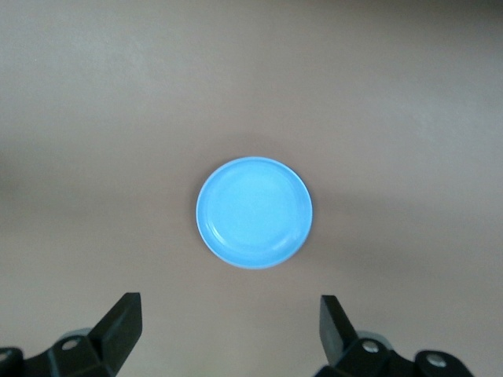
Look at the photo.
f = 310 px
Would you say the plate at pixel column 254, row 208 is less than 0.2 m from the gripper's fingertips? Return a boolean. false
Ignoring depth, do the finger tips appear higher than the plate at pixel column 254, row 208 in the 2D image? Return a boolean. false
